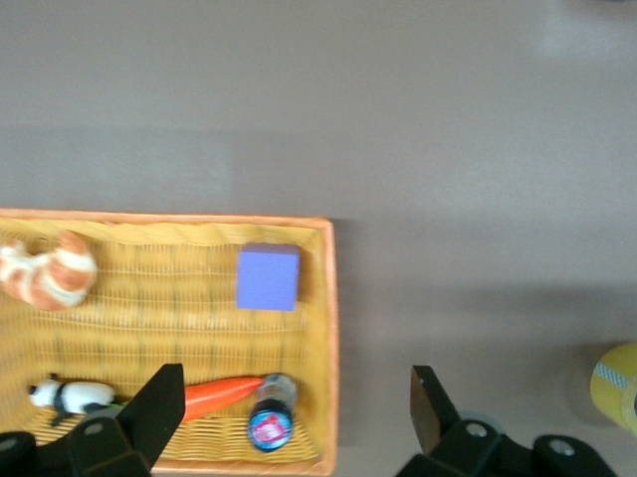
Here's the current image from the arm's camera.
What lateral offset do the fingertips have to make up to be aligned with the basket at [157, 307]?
Left 0.185 meters
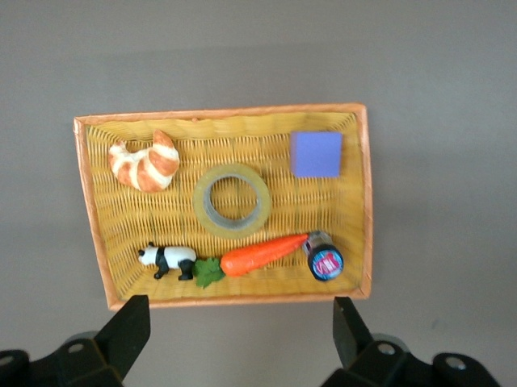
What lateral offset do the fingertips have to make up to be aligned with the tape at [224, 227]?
Left 0.043 meters
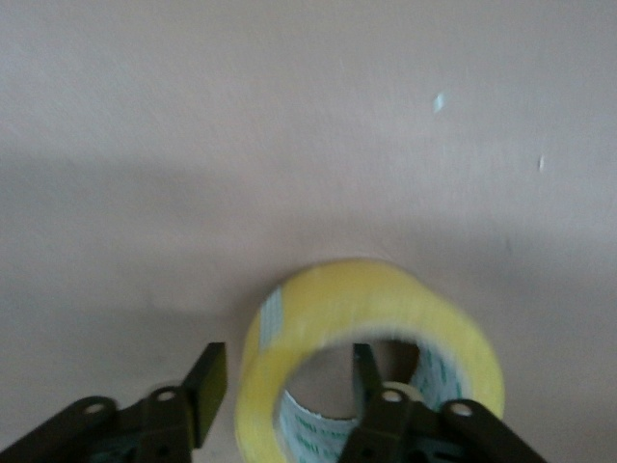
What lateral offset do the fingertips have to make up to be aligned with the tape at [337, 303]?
Right 0.020 meters
